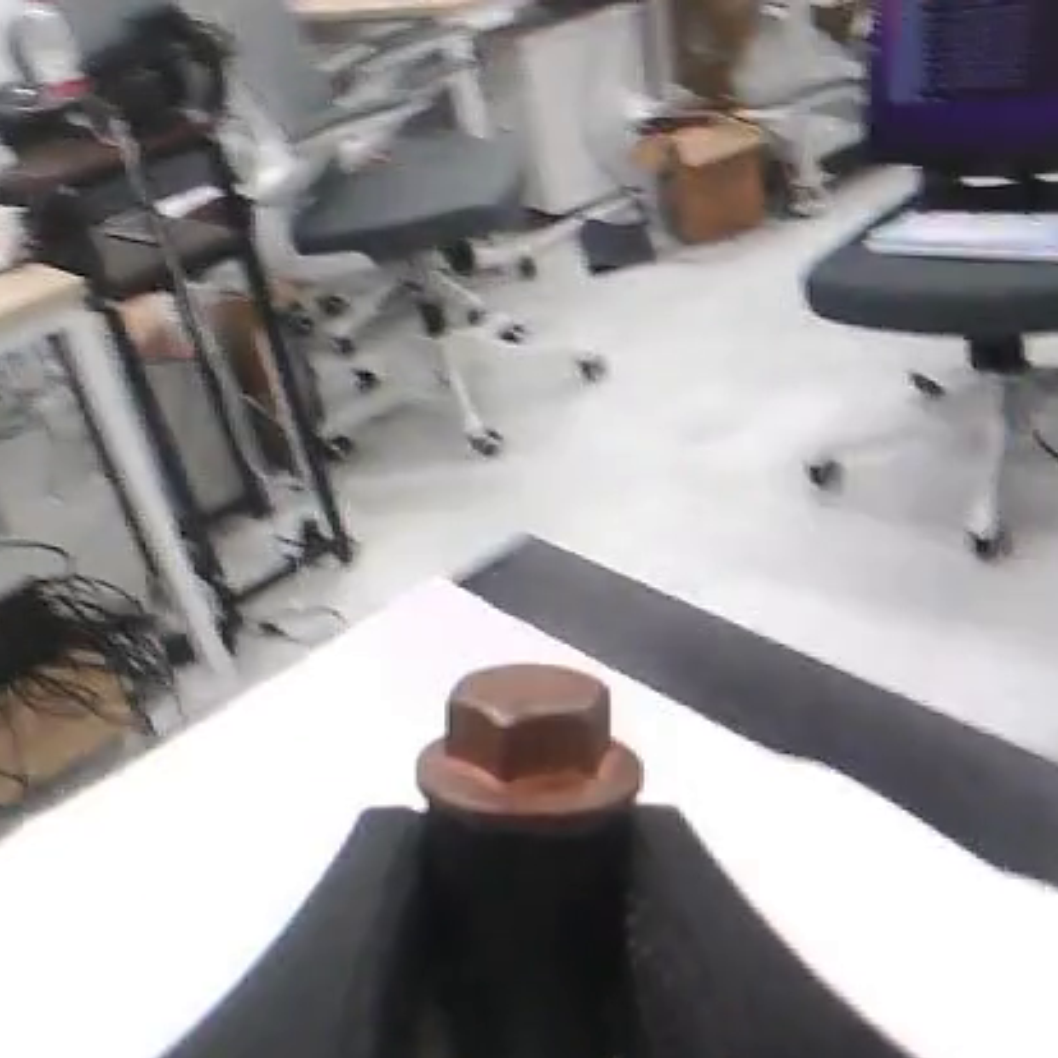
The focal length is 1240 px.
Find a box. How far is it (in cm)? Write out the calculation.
Position in the image: (709, 164)
Opposite edges: (693, 122), (725, 238)
Size in pixels = sqrt((725 - 693)^2 + (238 - 122)^2) = 120 px
True size: about 32.8 cm
Distance from the camera = focal length * true size / size in pixels = 1240 * 32.8 / 120 = 338.9 cm
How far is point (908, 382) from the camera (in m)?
2.465
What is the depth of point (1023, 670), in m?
1.688
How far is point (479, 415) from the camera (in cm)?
275.2
